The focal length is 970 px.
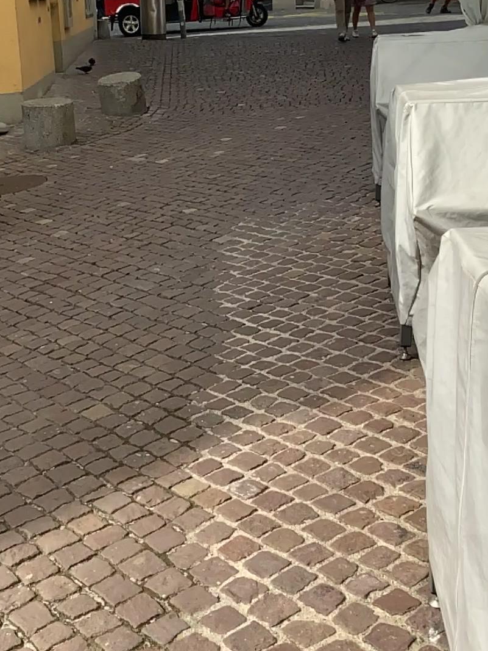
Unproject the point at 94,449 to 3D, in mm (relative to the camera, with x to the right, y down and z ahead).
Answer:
(-503, 416, 3243)

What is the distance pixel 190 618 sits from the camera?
91.5 inches

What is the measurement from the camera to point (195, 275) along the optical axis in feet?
16.2

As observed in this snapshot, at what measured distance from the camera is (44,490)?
9.88 feet

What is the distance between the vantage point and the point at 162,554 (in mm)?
2606

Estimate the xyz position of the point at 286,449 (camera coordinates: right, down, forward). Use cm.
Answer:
(13, 39, 309)

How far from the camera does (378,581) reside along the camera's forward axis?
2.39 m

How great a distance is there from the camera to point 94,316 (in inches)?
179

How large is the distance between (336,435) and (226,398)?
522 mm

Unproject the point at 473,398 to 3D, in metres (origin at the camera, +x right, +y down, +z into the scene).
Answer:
(0.39, 0.13, 1.69)

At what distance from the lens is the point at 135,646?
225 centimetres

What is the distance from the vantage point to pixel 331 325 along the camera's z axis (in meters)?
4.12

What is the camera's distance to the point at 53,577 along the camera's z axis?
2.54 m
